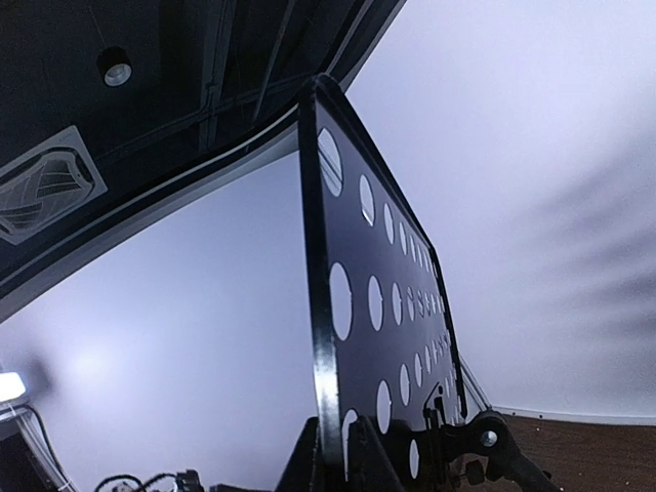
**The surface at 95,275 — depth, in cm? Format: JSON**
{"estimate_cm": 65.7}

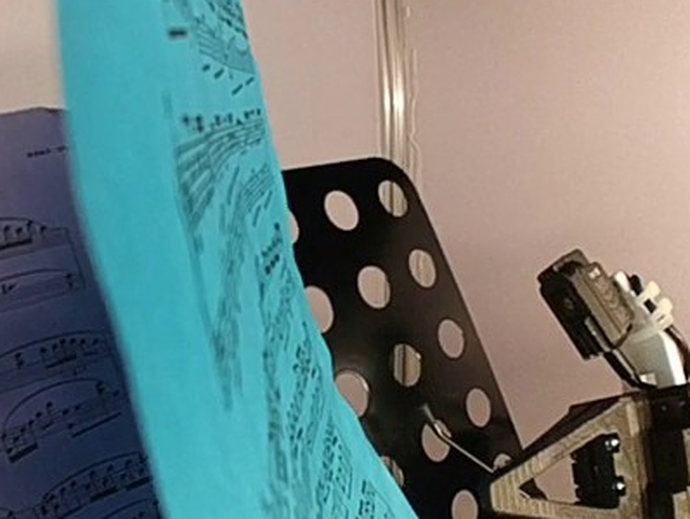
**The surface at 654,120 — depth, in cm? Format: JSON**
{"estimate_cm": 66.0}

